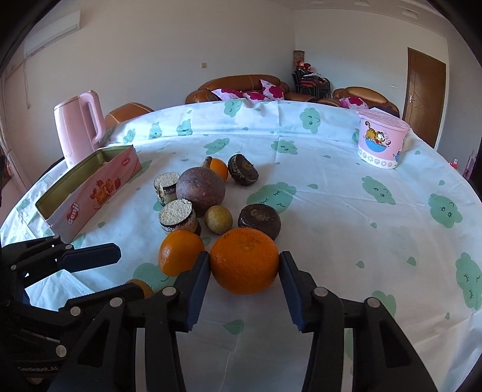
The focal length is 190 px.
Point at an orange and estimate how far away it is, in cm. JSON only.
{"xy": [245, 259], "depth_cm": 10.5}
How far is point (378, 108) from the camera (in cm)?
216.5
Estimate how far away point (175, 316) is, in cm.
6.4
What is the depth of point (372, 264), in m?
0.13
